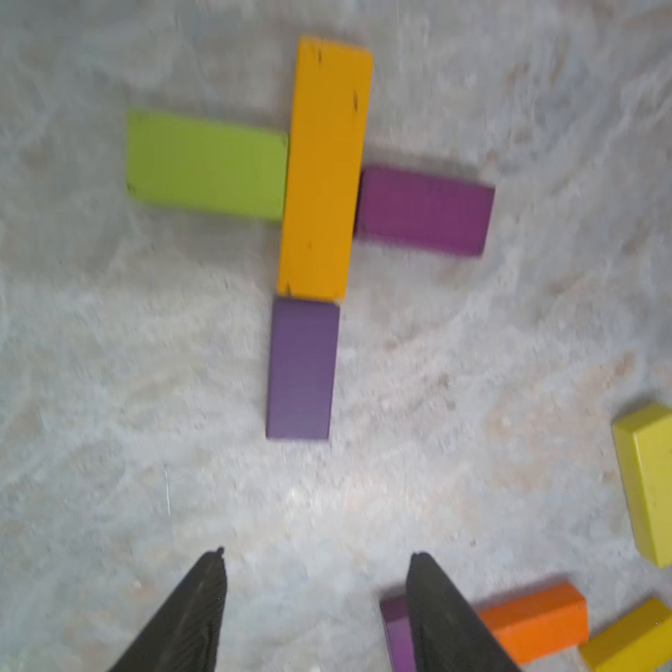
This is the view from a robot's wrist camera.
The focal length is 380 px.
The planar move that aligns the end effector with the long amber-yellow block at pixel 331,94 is 5mm right and 106mm up.
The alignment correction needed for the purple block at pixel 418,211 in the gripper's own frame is 42mm right and 67mm up.
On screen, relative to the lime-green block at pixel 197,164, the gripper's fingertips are lower.
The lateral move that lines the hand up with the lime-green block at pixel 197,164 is 46mm left.
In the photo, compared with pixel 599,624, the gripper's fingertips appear higher.
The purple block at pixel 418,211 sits 130mm from the gripper's fingertips.
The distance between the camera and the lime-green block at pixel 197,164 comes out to 143mm.
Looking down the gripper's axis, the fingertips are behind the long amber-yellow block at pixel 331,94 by 108mm.
